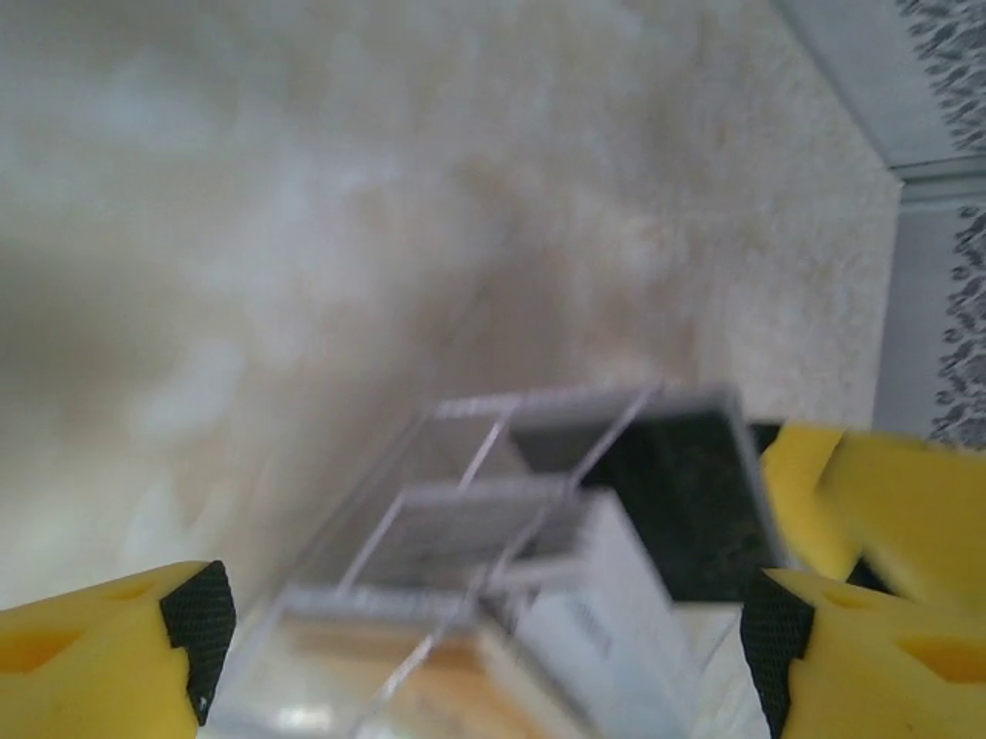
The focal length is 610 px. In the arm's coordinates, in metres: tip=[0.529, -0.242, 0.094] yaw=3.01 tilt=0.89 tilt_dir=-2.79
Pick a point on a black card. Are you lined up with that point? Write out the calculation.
Black card: pixel (678, 493)
Spot straight below the gripper: (264, 501)
Error right in the picture ≈ 0.074 m
Error up in the picture ≈ 0.001 m
Picture right, in the arm's axes = (cos(yaw), sin(yaw)) = (cos(3.01), sin(3.01)) = (-0.991, 0.131)
Picture up, in the arm's axes = (-sin(yaw), cos(yaw)) = (-0.131, -0.991)
Move = error right × picture right + error up × picture up = 0.074 × (-0.991, 0.131) + 0.001 × (-0.131, -0.991) = (-0.073, 0.009) m
New position = tip + move = (0.529, -0.242) + (-0.073, 0.009) = (0.456, -0.233) m
Distance to move = √((-0.073)² + 0.009²) = 0.074 m
Lined up (within 0.02 m)? 0.074 ≥ 0.02, so no
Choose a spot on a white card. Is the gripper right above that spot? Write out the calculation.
White card: pixel (593, 593)
Spot straight below the gripper: (264, 501)
Error right in the picture ≈ 0.038 m
Error up in the picture ≈ -0.014 m
Picture right, in the arm's axes = (cos(yaw), sin(yaw)) = (cos(3.01), sin(3.01)) = (-0.991, 0.131)
Picture up, in the arm's axes = (-sin(yaw), cos(yaw)) = (-0.131, -0.991)
Move = error right × picture right + error up × picture up = 0.038 × (-0.991, 0.131) + (-0.014) × (-0.131, -0.991) = (-0.036, 0.019) m
New position = tip + move = (0.529, -0.242) + (-0.036, 0.019) = (0.493, -0.223) m
Distance to move = √((-0.036)² + 0.019²) = 0.041 m
Lined up (within 0.02 m)? 0.041 ≥ 0.02, so no
